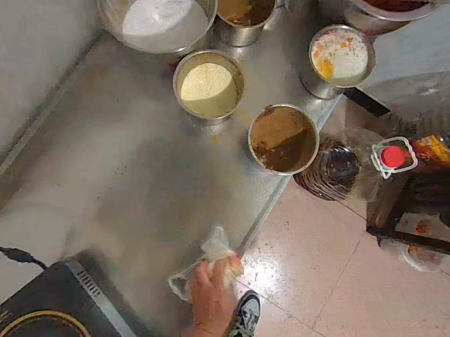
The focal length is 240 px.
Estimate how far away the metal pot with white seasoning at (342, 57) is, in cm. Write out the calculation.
Opposite edges: (304, 62), (375, 61)
True size ≈ 17.5 cm
Size in the image = √((375 - 304)² + (62 - 61)²) = 71 px
Distance = focal length × true size / size in the image = 240 × 17.5 / 71 = 59.2 cm
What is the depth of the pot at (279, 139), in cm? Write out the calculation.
Opposite edges: (247, 139), (319, 139)
True size ≈ 16.9 cm
Size in the image = 319 - 247 = 72 px
Distance = focal length × true size / size in the image = 240 × 16.9 / 72 = 56.3 cm
